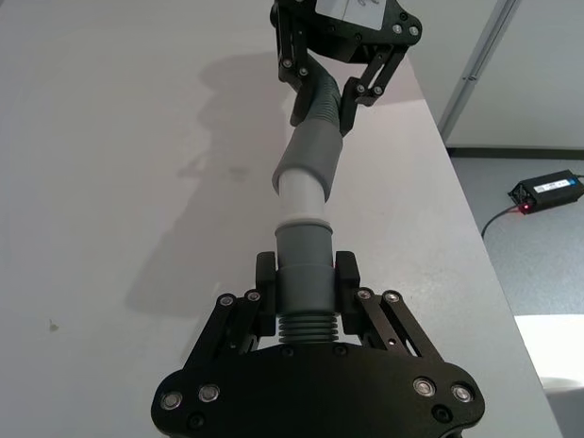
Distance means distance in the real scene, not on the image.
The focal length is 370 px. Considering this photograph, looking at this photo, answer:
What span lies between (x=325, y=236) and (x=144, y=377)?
155 millimetres

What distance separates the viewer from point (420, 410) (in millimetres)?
101

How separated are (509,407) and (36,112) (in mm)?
485

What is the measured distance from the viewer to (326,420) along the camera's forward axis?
100 millimetres

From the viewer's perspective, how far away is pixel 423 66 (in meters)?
1.164

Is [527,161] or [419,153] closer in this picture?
[419,153]

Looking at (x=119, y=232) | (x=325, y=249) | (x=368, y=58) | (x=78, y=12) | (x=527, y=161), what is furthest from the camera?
(x=527, y=161)

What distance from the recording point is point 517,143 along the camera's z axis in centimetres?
139.3

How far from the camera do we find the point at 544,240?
1.299 metres

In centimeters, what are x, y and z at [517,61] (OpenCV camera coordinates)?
(70.2, -48.9, 114.8)

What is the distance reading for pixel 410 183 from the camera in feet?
1.152

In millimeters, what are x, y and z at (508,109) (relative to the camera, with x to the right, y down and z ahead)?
(754, -379, 1282)

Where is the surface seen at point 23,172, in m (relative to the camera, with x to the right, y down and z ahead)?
(-0.236, -0.041, 0.323)

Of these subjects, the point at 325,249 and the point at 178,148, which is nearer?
the point at 325,249

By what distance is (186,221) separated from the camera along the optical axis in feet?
1.050

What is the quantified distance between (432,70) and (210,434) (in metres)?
1.286

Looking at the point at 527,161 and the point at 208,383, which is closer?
the point at 208,383

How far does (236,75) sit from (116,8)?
0.772 feet

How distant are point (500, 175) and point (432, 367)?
159.6cm

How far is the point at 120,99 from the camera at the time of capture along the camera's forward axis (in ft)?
1.336

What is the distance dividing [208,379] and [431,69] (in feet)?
4.164

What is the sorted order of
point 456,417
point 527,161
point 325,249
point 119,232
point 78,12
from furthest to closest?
1. point 527,161
2. point 78,12
3. point 119,232
4. point 325,249
5. point 456,417

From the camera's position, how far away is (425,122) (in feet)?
1.341
